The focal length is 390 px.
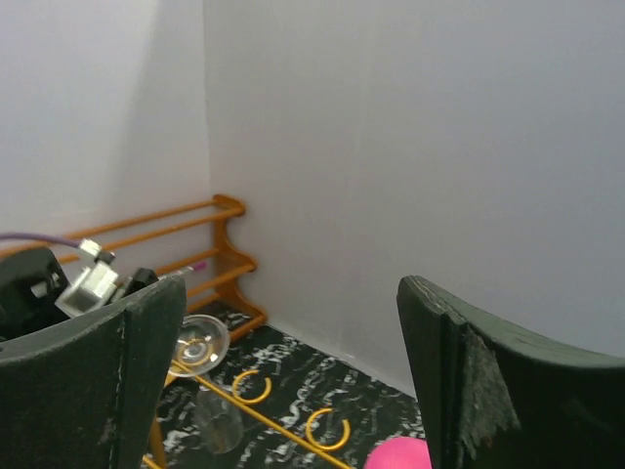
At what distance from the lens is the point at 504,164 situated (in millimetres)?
600

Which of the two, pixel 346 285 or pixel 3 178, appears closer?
pixel 3 178

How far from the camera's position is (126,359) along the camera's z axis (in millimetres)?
97

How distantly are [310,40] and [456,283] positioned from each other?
52.1cm

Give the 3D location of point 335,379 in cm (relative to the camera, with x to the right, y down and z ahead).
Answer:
(4.7, 29.9, 81.1)

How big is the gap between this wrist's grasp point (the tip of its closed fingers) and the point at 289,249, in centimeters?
74.2

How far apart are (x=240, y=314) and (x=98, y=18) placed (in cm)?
68.8

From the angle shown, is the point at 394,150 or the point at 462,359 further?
the point at 394,150

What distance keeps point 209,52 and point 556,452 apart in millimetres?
919

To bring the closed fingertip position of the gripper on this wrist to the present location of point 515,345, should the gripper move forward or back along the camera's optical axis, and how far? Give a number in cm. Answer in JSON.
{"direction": "back", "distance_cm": 7.2}

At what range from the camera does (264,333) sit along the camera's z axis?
3.053ft

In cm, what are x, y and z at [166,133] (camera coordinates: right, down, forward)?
(-31.2, -22.3, 81.4)

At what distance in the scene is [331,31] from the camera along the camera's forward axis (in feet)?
2.222

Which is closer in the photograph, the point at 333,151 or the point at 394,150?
the point at 394,150

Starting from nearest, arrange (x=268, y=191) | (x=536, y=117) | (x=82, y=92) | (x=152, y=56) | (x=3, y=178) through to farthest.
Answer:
(x=536, y=117) < (x=3, y=178) < (x=82, y=92) < (x=152, y=56) < (x=268, y=191)

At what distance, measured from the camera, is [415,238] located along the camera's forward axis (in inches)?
28.28

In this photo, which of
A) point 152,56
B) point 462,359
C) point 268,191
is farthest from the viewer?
point 268,191

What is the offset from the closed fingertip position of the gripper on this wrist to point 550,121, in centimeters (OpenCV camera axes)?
(35.0, -18.5, 40.0)

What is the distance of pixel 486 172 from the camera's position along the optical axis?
0.617m

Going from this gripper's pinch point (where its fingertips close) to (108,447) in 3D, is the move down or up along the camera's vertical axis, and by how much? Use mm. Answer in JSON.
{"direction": "down", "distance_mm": 32}

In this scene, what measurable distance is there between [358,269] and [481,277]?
24.1cm

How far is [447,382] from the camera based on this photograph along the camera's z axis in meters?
0.101

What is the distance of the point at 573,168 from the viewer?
552mm

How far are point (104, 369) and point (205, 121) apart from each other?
880 millimetres

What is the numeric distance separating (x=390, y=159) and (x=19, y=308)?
1.896ft

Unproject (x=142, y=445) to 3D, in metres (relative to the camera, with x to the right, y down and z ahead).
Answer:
(-0.048, 0.058, 0.107)

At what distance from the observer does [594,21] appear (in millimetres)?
487
